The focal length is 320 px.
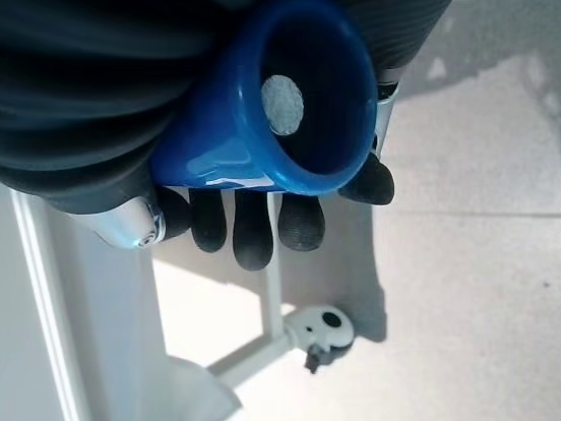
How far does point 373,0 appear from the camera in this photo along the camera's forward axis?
2.92 inches

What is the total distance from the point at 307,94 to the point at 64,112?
2.10 inches

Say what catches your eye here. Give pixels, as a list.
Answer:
- caster [322,325]
- blue grip [286,100]

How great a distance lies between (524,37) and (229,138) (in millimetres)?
538

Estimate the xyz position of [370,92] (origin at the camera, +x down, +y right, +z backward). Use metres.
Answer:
(-0.027, 0.020, -0.077)

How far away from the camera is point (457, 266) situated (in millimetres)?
556

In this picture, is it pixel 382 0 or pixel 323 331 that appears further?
pixel 323 331

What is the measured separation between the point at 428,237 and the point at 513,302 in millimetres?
153

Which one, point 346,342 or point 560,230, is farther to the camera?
point 346,342

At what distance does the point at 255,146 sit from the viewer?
64mm

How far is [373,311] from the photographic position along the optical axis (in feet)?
2.276

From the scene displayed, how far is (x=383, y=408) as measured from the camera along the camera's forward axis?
731mm

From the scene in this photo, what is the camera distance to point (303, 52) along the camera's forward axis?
77mm

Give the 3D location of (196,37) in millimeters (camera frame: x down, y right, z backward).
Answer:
(-32, -15, -60)

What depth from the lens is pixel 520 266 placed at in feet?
1.624

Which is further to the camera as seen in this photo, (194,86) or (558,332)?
(558,332)

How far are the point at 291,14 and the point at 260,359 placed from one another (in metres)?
0.613

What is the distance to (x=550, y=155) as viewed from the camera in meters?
0.448
